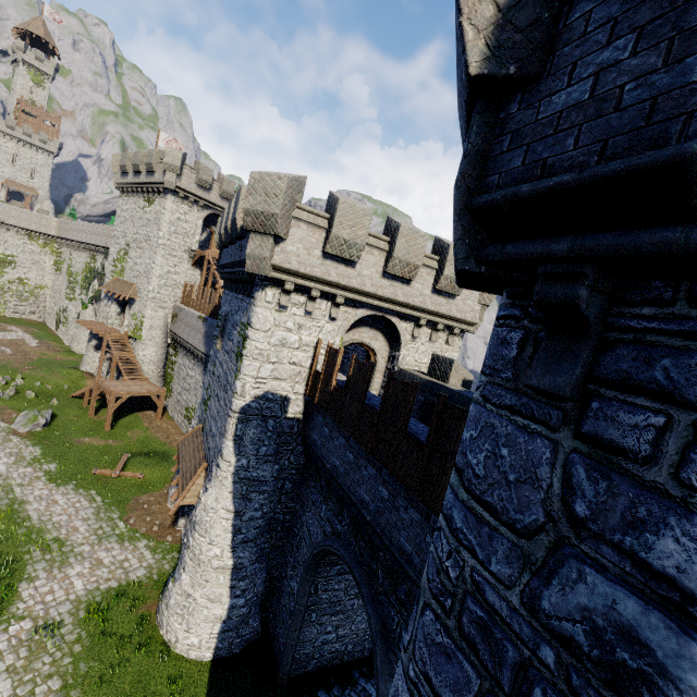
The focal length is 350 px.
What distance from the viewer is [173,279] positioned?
3328cm

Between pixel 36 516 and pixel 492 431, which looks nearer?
pixel 492 431

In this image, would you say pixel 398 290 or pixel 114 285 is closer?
pixel 398 290

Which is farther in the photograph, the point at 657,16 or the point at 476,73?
the point at 476,73

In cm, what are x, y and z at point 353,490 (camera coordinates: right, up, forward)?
(14, -396, 972)

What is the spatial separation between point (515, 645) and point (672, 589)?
1.16m

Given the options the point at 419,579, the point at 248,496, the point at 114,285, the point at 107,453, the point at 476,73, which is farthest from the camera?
the point at 114,285

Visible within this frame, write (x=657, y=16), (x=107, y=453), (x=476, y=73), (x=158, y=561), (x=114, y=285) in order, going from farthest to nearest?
(x=114, y=285) > (x=107, y=453) > (x=158, y=561) > (x=476, y=73) > (x=657, y=16)

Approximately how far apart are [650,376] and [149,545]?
842 inches

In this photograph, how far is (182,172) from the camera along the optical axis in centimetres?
3103

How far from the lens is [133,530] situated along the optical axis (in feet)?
58.7

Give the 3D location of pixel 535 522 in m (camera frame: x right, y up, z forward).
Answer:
(1.32, -1.23, 2.46)

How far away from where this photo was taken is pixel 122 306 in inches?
1421

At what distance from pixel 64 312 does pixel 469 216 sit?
62.8 m

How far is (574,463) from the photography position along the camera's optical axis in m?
2.30

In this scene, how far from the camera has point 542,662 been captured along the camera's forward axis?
226 cm

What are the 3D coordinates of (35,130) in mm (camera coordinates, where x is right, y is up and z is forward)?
(-65417, 45622, 72812)

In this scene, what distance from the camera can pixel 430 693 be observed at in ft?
9.78

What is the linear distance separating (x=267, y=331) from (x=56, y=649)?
42.4 ft

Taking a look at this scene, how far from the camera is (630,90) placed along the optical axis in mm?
1931

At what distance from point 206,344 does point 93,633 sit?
57.7 ft

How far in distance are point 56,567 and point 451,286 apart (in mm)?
20512

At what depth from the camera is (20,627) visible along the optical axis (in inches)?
481
